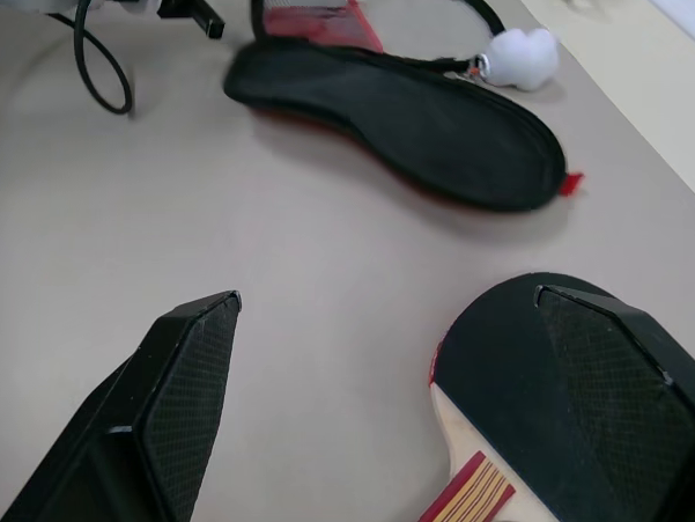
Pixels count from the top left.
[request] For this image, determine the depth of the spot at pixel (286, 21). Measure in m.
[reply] About 0.409 metres.
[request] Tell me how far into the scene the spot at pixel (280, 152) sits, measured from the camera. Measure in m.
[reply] About 0.343 metres.
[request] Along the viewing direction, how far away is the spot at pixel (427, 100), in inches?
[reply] About 15.1 inches.
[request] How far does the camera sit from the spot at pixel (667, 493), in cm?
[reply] About 6.4 centimetres.
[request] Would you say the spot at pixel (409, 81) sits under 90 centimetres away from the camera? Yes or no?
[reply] Yes.
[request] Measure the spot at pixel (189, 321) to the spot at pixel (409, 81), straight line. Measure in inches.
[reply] About 14.3 inches.
